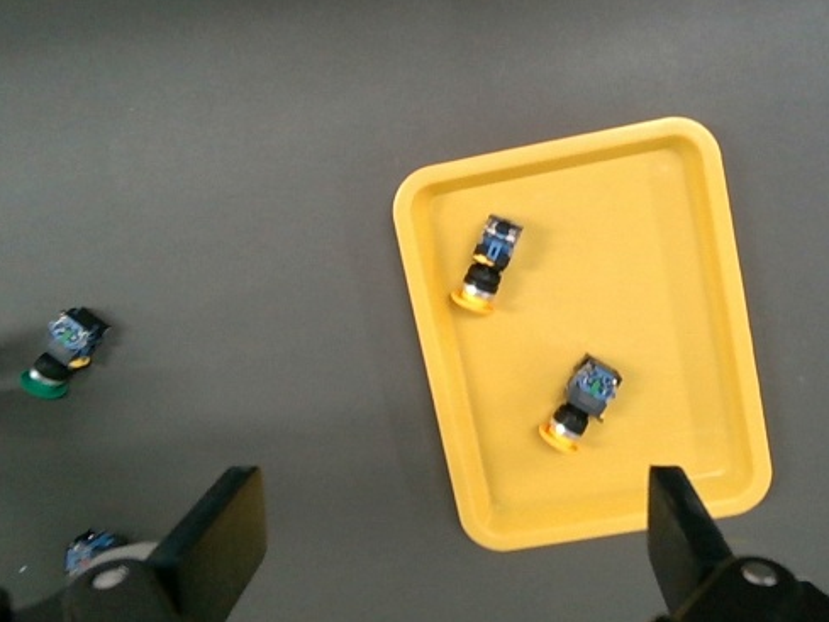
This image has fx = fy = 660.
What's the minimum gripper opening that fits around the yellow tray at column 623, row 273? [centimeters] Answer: 26.5 centimeters or so.
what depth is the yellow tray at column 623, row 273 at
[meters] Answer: The depth is 0.559 meters.
